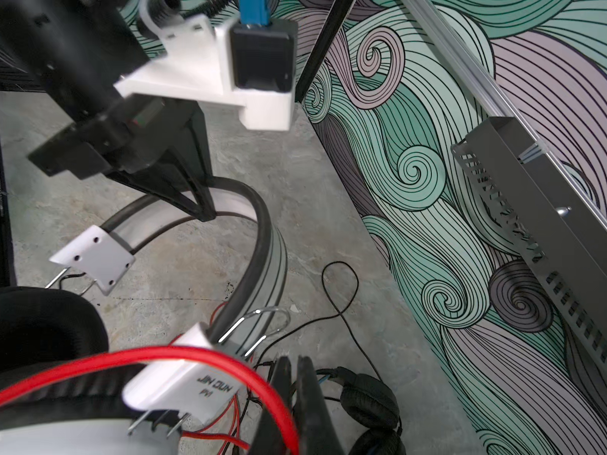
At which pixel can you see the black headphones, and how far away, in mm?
[364, 397], 439 mm

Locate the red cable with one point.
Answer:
[195, 356]

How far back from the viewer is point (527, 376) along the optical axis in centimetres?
53.0

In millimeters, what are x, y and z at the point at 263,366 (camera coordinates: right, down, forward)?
(-73, 234, 462)

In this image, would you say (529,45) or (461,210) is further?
(461,210)

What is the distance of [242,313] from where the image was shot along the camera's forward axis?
11.8 centimetres

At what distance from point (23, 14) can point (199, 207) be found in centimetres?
12.8

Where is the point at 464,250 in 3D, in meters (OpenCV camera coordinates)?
(0.353, 0.047, 0.580)

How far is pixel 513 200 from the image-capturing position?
361 mm

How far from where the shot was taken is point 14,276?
1.173ft

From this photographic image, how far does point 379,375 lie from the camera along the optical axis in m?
0.563

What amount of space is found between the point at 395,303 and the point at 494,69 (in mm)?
503

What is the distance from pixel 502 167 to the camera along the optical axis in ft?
1.189

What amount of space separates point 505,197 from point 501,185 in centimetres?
1.7

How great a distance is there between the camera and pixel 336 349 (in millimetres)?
543

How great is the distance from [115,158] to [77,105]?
0.035 metres

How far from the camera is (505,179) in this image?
1.191ft

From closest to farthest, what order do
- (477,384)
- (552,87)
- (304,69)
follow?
(552,87) < (477,384) < (304,69)

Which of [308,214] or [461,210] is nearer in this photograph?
[461,210]
